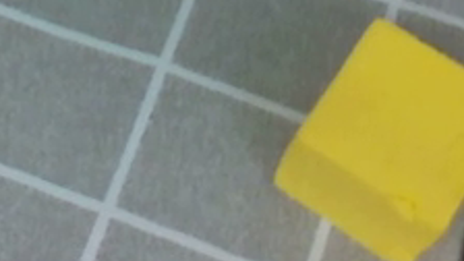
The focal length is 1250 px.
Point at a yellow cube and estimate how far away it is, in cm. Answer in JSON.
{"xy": [400, 141], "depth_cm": 26.3}
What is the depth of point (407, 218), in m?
0.261
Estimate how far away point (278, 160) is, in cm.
29.7
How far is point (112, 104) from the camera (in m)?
0.305
